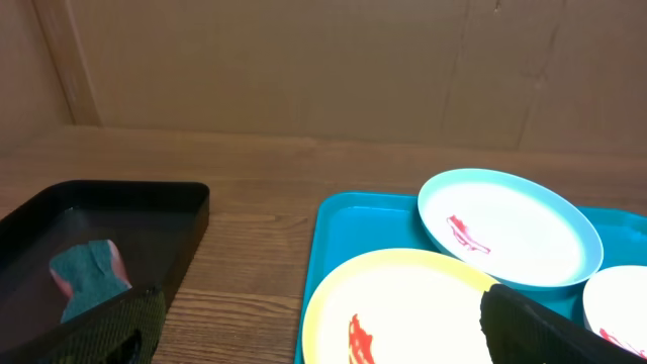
The gap between the jaw tips and the sponge is about 282 millimeters.
Measured along the approach axis, the fingertips are short of the yellow-green plate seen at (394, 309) by 136 millimeters.
For the fingers to line up with the tray seen at (369, 221), the hand should shift 55 millimeters right.
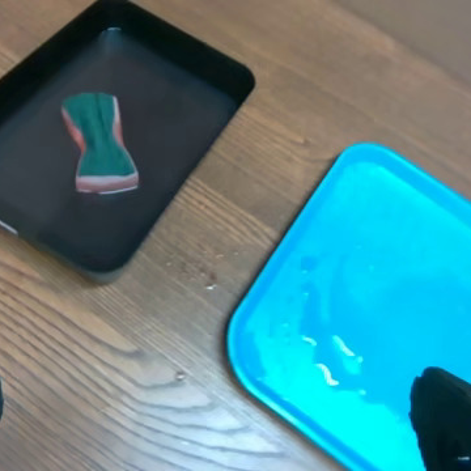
The gap between the jaw tips and the light blue plate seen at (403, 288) is about 358 millimeters.
Measured along the approach axis, the fingertips are short of the black tray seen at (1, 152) by 297 millimeters.
For the fingers to line up with the black tray, the hand should shift 182 millimeters left.
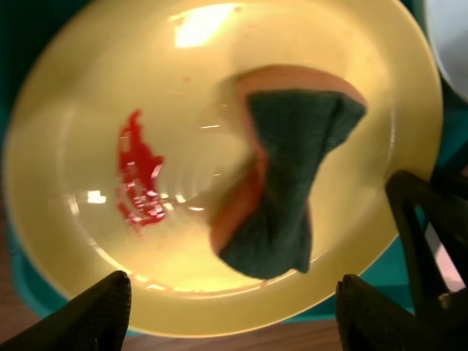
The gap between the jaw tips and the yellow-green plate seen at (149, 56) is about 85 millimeters.
Measured along the approach axis, the fingertips are short of the turquoise tray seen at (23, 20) by 45 millimeters.
For the fingers to line up with the turquoise tray, the hand should shift 69 millimeters left.
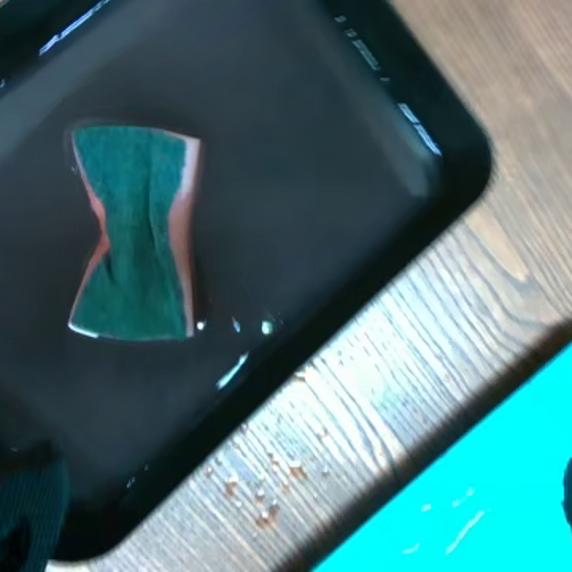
The gap between the jaw tips and the black tray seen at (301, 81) is about 212 millimeters.
Measured along the approach axis, the fingertips are short of the sponge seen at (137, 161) by 144 millimeters.
For the fingers to line up with the sponge, the hand should shift 74 millimeters left.
